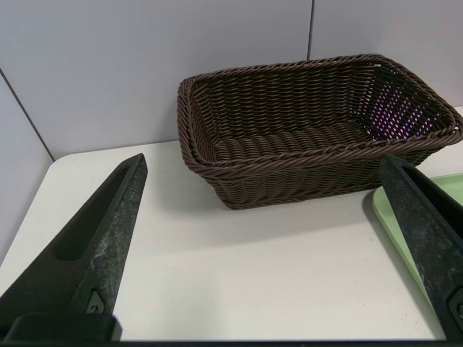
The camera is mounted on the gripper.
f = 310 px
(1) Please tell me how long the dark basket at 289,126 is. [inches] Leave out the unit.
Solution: 11.5
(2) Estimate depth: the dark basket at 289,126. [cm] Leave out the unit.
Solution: 47.6
